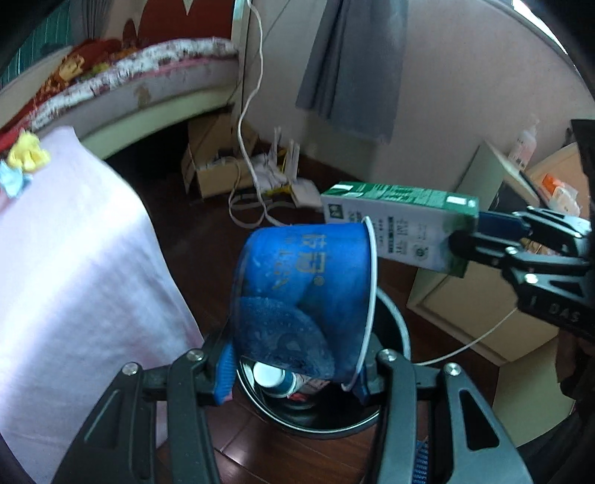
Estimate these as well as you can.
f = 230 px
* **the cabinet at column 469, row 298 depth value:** 0.419 metres
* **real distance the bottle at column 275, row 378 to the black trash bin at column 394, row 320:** 0.208 metres
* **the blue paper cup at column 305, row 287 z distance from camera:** 0.076 metres
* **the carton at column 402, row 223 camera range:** 0.147 metres
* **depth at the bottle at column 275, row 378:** 0.332 metres
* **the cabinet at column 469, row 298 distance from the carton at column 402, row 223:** 0.464 metres
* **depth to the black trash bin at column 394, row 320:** 0.301 metres
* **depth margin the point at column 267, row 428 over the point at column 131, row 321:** 0.239 metres
